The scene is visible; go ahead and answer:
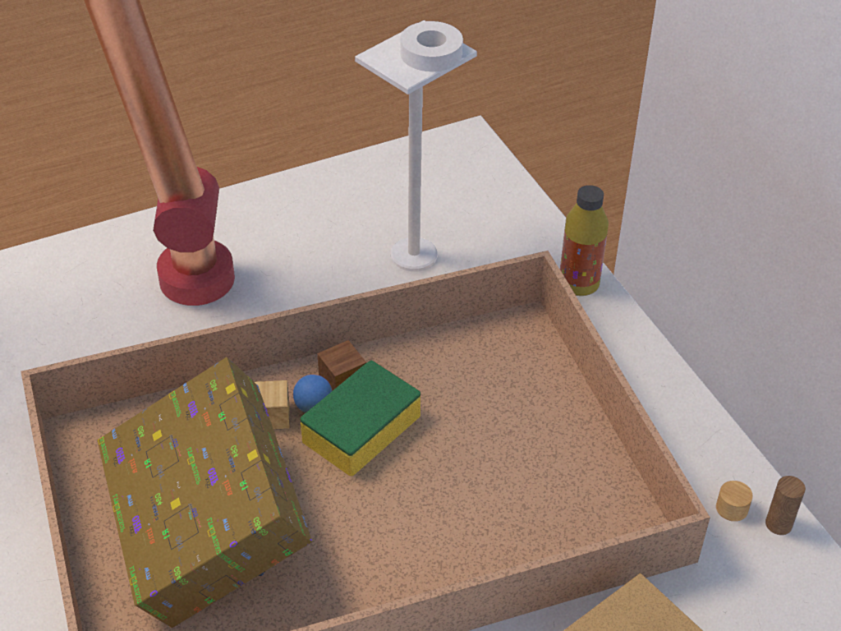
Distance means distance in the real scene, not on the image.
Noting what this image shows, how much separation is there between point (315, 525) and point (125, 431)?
0.704ft

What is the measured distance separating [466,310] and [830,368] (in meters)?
0.526

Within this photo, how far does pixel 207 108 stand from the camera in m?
3.415

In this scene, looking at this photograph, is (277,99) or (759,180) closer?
(759,180)

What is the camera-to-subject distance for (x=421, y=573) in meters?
1.329

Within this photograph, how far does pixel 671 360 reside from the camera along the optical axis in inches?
60.68

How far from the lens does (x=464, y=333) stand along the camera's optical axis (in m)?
1.563

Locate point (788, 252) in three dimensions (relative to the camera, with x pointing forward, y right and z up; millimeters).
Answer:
(1776, 484, 83)

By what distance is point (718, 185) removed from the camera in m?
1.881

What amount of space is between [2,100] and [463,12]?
4.125 ft

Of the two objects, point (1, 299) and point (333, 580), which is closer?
point (333, 580)

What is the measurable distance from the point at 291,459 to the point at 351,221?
1.280 feet

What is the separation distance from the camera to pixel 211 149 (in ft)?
10.819

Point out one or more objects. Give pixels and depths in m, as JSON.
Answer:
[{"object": "bottle", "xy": [585, 241], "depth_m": 1.553}]

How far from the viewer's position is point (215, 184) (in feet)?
5.097

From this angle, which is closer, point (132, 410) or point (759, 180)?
point (132, 410)

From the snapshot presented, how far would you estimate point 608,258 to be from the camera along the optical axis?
9.960 ft

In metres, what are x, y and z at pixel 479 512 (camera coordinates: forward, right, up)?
(1.383, 0.060, -0.202)
